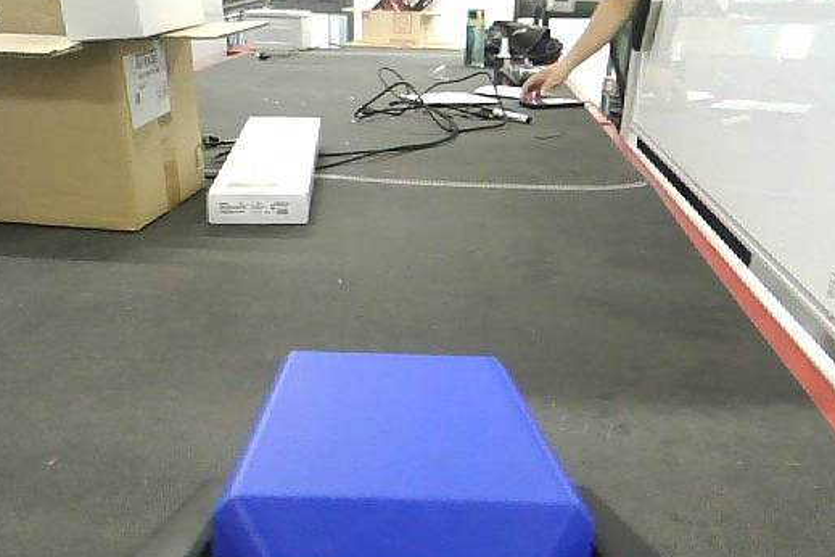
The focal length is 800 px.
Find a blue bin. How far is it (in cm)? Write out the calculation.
Position in the image: (399, 517)
Edge pixels: (214, 553), (591, 553)
Apparent size = 591 − 214 = 377 px
True size ≈ 4.5 cm
Distance from the camera = focal length × true size ÷ apparent size = 800 × 4.5 ÷ 377 = 9.5 cm
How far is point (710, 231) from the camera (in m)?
1.144
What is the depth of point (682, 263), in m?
1.016
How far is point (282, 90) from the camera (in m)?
2.295
